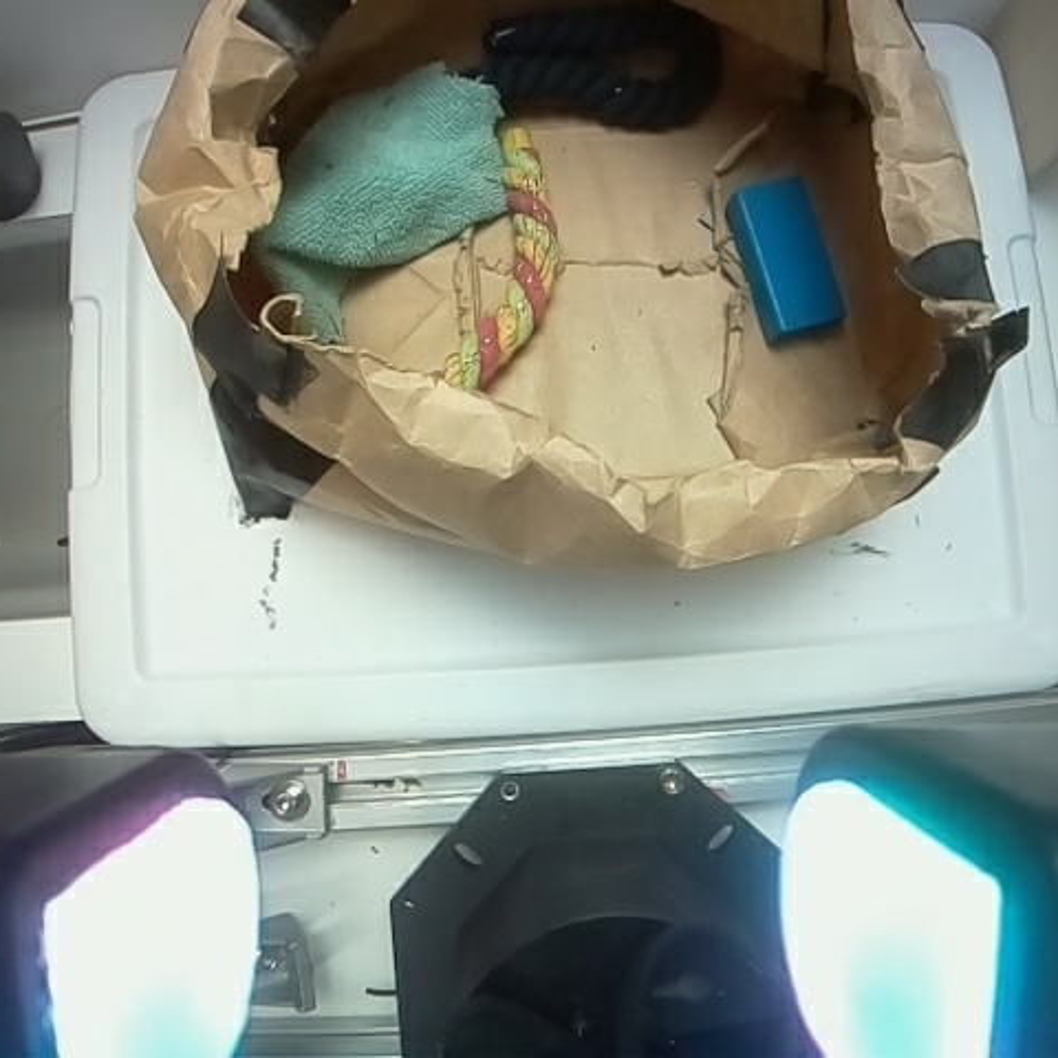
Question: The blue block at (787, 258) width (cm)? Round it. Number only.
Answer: 3

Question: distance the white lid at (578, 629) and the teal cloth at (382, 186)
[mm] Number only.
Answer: 189

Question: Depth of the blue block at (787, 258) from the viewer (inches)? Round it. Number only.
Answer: 11

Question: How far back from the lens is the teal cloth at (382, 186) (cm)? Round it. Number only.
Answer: 28

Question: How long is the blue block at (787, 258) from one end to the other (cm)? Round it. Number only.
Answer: 7

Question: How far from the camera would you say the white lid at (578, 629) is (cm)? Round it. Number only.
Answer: 29

